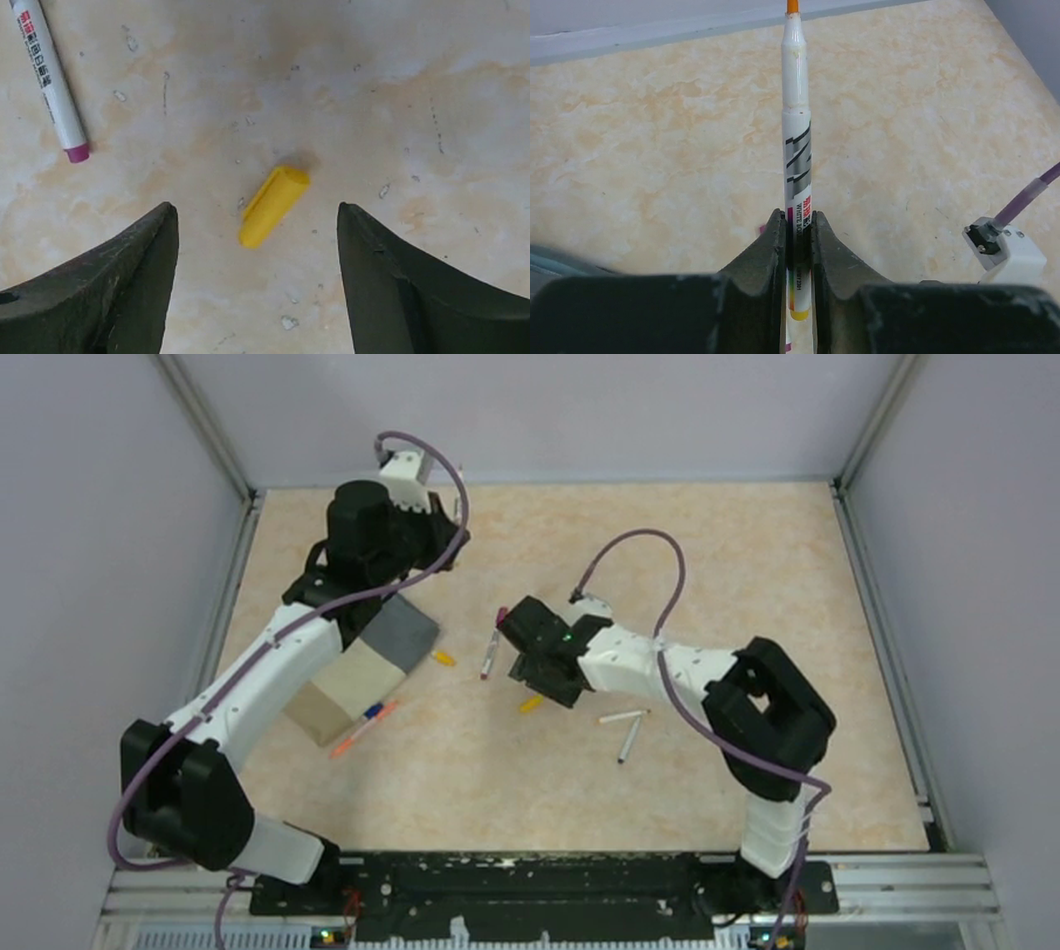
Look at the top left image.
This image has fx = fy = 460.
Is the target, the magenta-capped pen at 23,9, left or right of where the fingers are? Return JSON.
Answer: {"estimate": "left"}
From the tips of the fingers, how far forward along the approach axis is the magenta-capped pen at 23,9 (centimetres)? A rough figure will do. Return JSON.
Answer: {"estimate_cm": 8}
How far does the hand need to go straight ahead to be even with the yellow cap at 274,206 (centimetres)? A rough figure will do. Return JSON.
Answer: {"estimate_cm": 2}
